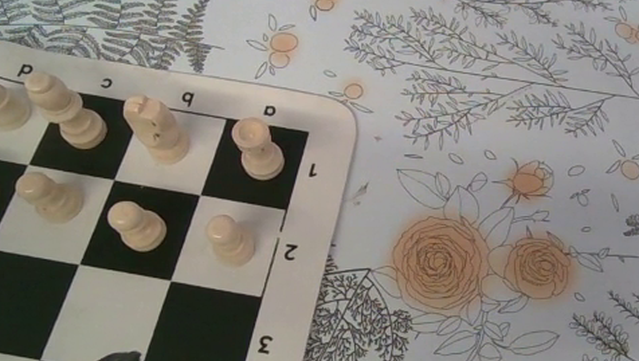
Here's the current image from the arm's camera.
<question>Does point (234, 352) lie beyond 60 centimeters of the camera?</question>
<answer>No</answer>
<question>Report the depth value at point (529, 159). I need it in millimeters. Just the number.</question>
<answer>248</answer>
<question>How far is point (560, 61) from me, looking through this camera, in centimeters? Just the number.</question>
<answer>26.6</answer>
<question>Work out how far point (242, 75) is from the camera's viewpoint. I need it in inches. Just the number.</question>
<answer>10.9</answer>
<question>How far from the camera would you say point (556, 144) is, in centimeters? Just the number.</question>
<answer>24.9</answer>
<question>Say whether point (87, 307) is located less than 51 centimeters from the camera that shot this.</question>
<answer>Yes</answer>
